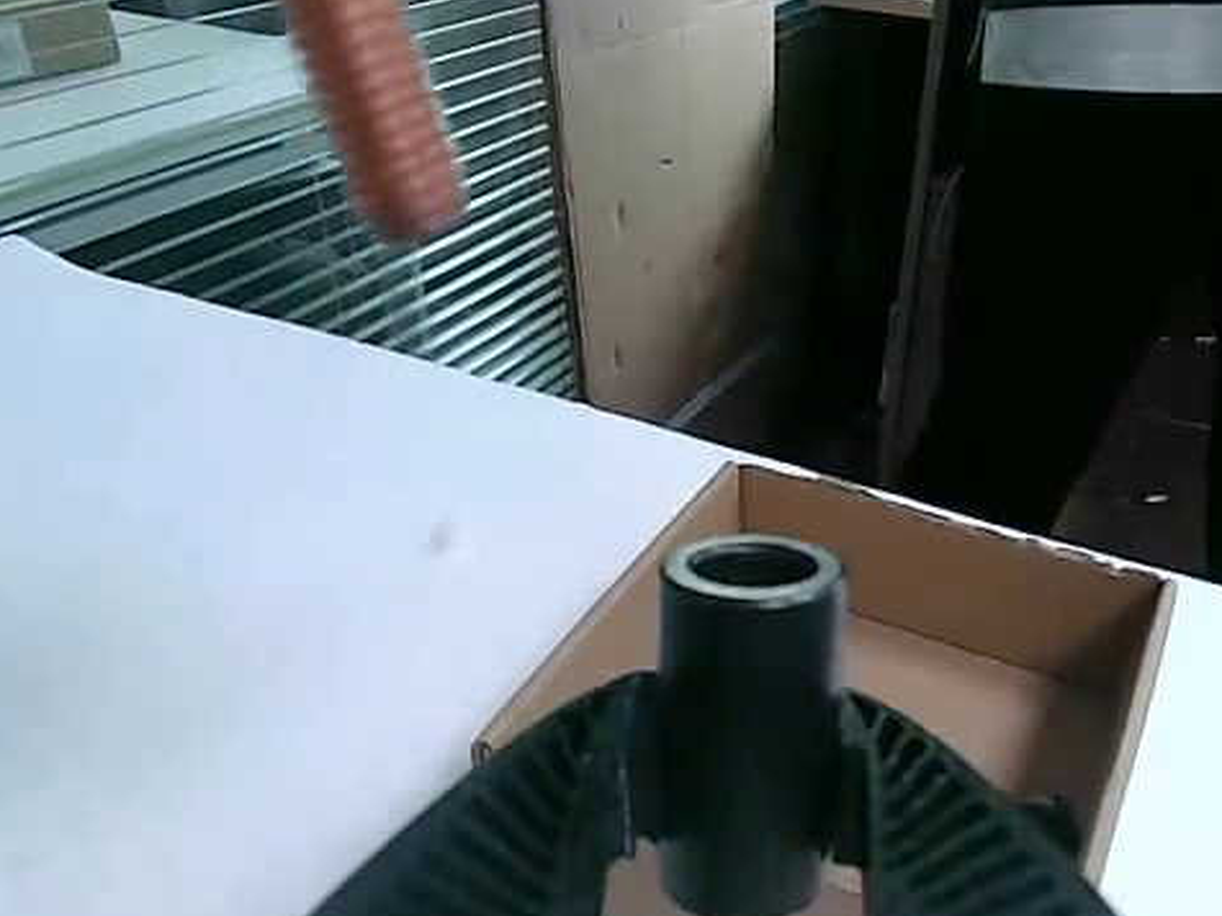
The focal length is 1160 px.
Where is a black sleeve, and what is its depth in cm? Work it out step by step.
Position in the image: (752, 672)
Opposite edges: (663, 724), (838, 734)
Apparent span = √((838 − 663)² + (734 − 724)²) = 175 px
Real span ≈ 2.1 cm
Distance = focal length × real span / apparent span = 1160 × 2.1 / 175 = 13.9 cm
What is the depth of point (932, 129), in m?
1.02
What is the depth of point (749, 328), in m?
1.49
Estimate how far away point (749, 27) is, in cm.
126.3
